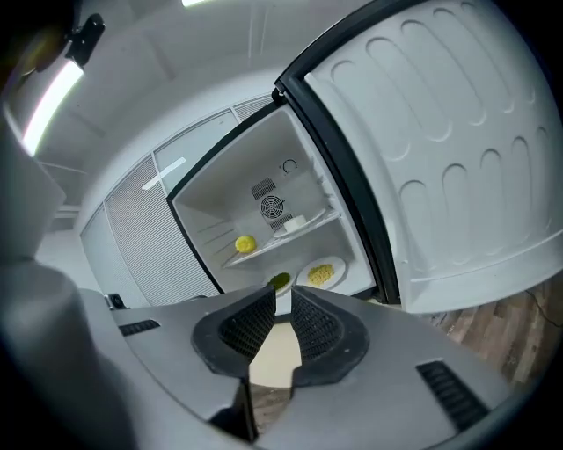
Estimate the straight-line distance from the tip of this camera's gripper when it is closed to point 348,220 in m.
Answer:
0.182

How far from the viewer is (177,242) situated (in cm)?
121.7

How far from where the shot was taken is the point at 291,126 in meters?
0.228

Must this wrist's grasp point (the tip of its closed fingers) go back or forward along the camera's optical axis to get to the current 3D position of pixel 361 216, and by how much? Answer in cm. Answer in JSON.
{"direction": "forward", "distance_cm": 6.9}

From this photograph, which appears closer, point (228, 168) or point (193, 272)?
point (228, 168)

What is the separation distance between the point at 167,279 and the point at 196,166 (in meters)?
1.699

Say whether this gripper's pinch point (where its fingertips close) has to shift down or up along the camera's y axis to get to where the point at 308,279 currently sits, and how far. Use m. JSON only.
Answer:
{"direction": "down", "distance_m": 0.117}

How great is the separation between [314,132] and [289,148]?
0.244 meters

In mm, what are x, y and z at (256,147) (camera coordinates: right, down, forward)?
(-64, -184, 294)

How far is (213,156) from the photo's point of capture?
24.9cm

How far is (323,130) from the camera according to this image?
153 mm

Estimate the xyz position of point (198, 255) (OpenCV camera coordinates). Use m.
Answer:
(-0.233, 0.091, 0.327)

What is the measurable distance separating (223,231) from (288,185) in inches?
10.97

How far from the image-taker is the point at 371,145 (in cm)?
13.3

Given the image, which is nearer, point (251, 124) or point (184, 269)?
point (251, 124)

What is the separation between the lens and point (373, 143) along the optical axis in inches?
5.16

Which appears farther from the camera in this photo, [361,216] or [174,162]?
[174,162]

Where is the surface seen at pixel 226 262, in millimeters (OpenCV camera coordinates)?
(-176, 125, 388)

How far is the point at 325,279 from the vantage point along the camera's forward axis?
0.334 m

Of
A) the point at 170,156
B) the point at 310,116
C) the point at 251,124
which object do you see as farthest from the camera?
the point at 170,156

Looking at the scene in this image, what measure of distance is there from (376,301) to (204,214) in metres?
0.537

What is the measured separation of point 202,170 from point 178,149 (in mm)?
1538

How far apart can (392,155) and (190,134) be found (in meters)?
1.863

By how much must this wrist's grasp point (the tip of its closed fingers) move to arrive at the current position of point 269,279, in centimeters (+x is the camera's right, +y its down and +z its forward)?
(-4.4, 16.6, 38.3)

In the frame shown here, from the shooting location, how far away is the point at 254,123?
21.7 centimetres

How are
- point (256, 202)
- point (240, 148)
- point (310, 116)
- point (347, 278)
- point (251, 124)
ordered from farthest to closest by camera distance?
point (256, 202)
point (347, 278)
point (240, 148)
point (251, 124)
point (310, 116)

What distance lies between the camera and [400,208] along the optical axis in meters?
0.142
